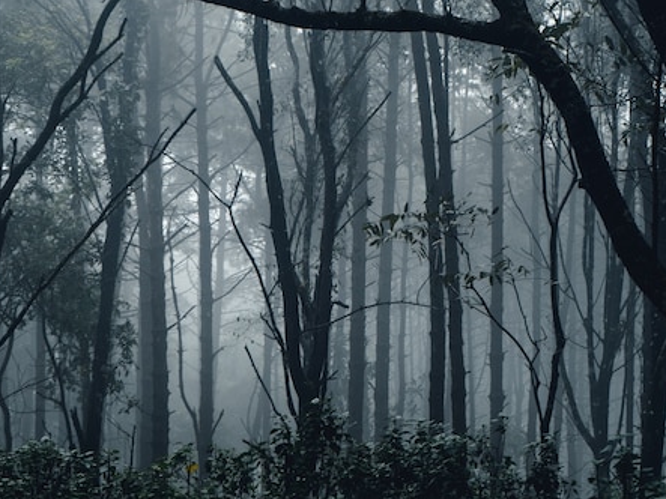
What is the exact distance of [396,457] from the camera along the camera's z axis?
5.67 meters

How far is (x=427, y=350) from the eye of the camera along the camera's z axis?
46.8 meters

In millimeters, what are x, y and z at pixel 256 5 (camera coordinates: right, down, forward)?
(-368, -1172, 4952)

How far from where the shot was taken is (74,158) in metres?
21.0

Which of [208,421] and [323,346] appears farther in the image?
[208,421]

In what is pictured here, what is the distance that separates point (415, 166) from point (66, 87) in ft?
104

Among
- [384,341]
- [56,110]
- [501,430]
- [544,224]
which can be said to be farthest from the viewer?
[544,224]

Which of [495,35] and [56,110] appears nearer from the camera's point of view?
[495,35]

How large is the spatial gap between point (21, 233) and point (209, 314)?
655 centimetres

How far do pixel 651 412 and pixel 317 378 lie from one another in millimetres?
2789

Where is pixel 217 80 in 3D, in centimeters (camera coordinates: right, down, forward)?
(-370, -541, 3303)

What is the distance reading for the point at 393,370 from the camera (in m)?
61.8

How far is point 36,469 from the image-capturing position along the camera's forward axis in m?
6.47

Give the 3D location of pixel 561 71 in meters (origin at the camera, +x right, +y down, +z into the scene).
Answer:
(1.10, -0.86, 4.98)

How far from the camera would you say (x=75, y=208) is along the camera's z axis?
71.6 ft

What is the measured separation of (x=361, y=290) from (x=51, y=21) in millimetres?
9356

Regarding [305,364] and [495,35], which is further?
[305,364]

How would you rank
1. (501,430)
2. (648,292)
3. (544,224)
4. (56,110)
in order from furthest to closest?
(544,224) → (56,110) → (501,430) → (648,292)

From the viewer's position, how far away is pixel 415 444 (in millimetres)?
5876

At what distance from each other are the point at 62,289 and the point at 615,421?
29571 millimetres

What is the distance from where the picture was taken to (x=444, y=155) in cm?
1322

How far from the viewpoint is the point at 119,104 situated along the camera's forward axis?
20638 millimetres

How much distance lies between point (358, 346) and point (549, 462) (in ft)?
51.3
